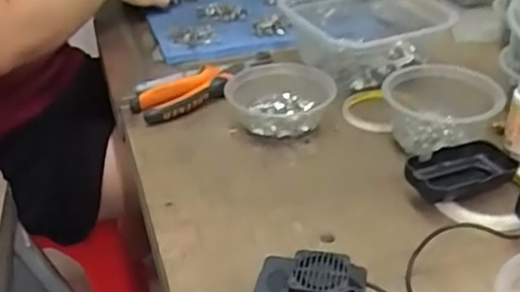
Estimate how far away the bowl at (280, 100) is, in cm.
68.4
